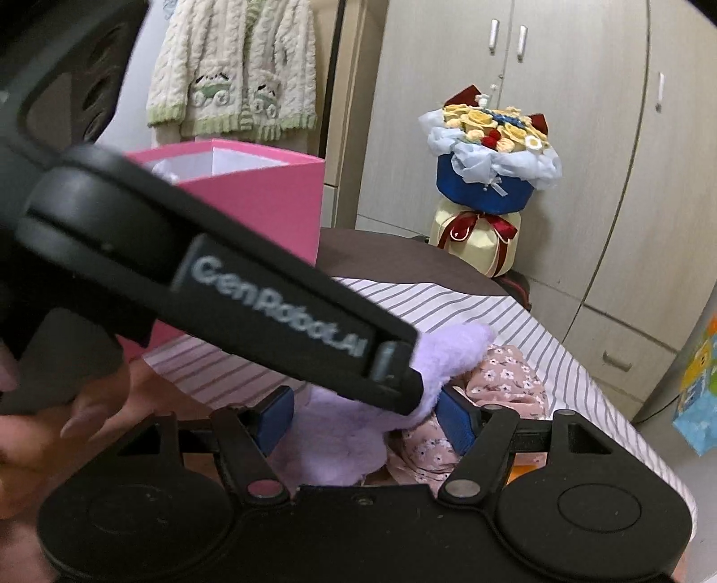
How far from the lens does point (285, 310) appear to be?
0.054 meters

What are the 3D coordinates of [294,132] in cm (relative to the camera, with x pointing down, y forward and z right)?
(-64.2, 102.8, -23.6)

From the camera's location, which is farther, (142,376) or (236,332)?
(142,376)

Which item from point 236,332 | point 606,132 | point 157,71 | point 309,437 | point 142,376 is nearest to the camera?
point 236,332

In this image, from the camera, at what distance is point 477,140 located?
0.487m

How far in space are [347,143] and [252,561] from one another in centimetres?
119.9

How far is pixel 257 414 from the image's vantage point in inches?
3.95

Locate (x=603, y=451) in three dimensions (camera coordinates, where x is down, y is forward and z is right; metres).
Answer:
(0.033, 0.061, 0.059)

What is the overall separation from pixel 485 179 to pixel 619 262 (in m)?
0.446

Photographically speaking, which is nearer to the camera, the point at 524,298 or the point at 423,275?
the point at 423,275

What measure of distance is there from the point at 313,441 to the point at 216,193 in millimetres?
163

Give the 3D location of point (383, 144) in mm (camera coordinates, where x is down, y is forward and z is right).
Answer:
(-485, 855, 60)

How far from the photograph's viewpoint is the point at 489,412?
0.093 m

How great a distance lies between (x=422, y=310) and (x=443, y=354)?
0.472ft

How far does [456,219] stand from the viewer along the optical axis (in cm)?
62.9

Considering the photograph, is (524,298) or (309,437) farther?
(524,298)

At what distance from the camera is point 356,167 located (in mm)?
1136

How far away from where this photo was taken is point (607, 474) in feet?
0.163

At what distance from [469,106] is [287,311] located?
0.673 meters

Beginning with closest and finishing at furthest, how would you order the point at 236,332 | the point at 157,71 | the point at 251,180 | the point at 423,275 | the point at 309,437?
the point at 236,332
the point at 309,437
the point at 251,180
the point at 423,275
the point at 157,71

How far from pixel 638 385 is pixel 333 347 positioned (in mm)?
1044

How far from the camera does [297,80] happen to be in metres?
0.861

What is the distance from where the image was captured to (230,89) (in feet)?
2.476
